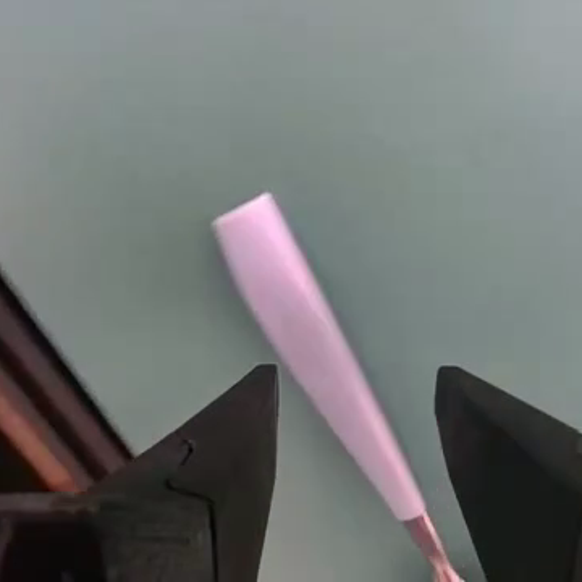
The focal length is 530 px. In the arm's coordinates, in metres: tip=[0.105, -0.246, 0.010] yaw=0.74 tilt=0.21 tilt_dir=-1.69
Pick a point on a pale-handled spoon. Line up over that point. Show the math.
Pale-handled spoon: pixel (311, 359)
Going straight down, the gripper lands at: (373, 279)
Error right in the picture ≈ -0.017 m
Error up in the picture ≈ -0.025 m
Picture right, in the arm's axes = (cos(yaw), sin(yaw)) = (cos(0.74), sin(0.74)) = (0.738, 0.674)
Picture up, in the arm's axes = (-sin(yaw), cos(yaw)) = (-0.674, 0.738)
Move = error right * picture right + error up * picture up = -0.017 * (0.738, 0.674) + (-0.025) * (-0.674, 0.738) = (0.004, -0.030) m
Goal = tip + move = (0.105, -0.246) + (0.004, -0.030) = (0.109, -0.276) m
Length of the move = sqrt(0.004^2 + (-0.030)^2) = 0.030 m
Already lined up (within 0.02 m)? 0.030 >= 0.02, so no
